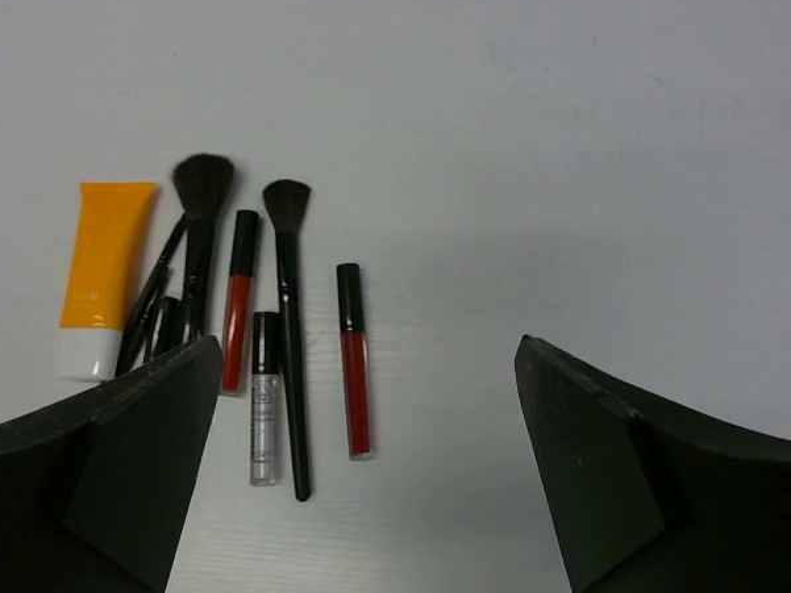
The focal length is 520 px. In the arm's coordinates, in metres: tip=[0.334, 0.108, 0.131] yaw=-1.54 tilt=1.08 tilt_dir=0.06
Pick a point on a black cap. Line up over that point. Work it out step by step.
Black cap: at (350, 303)
Where the gripper would land: (384, 369)
Error right in the picture ≈ -0.017 m
Error up in the picture ≈ 0.035 m
Picture right, in the arm's axes = (cos(yaw), sin(yaw)) = (cos(-1.54), sin(-1.54)) = (0.031, -1.000)
Picture up, in the arm's axes = (-sin(yaw), cos(yaw)) = (1.000, 0.031)
Move = error right × picture right + error up × picture up = -0.017 × (0.031, -1.000) + 0.035 × (1.000, 0.031) = (0.034, 0.018) m
Target = tip + move = (0.334, 0.108) + (0.034, 0.018) = (0.368, 0.126) m
Length of the move = √(0.034² + 0.018²) = 0.038 m
Lined up already (within 0.02 m)? 0.038 ≥ 0.02, so no
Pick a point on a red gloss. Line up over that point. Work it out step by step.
Red gloss: at (240, 283)
Where the gripper would land: (384, 369)
Error right in the picture ≈ -0.079 m
Error up in the picture ≈ 0.046 m
Picture right, in the arm's axes = (cos(yaw), sin(yaw)) = (cos(-1.54), sin(-1.54)) = (0.031, -1.000)
Picture up, in the arm's axes = (-sin(yaw), cos(yaw)) = (1.000, 0.031)
Move = error right × picture right + error up × picture up = -0.079 × (0.031, -1.000) + 0.046 × (1.000, 0.031) = (0.044, 0.080) m
Target = tip + move = (0.334, 0.108) + (0.044, 0.080) = (0.378, 0.188) m
Length of the move = √(0.044² + 0.080²) = 0.091 m
Lined up already (within 0.02 m)? 0.091 ≥ 0.02, so no
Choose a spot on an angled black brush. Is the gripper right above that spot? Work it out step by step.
Angled black brush: at (286, 197)
Where the gripper would land: (384, 369)
Error right in the picture ≈ -0.054 m
Error up in the picture ≈ 0.096 m
Picture right, in the arm's axes = (cos(yaw), sin(yaw)) = (cos(-1.54), sin(-1.54)) = (0.031, -1.000)
Picture up, in the arm's axes = (-sin(yaw), cos(yaw)) = (1.000, 0.031)
Move = error right × picture right + error up × picture up = -0.054 × (0.031, -1.000) + 0.096 × (1.000, 0.031) = (0.094, 0.057) m
Target = tip + move = (0.334, 0.108) + (0.094, 0.057) = (0.428, 0.165) m
Length of the move = √(0.094² + 0.057²) = 0.110 m
Lined up (within 0.02 m)? 0.110 ≥ 0.02, so no
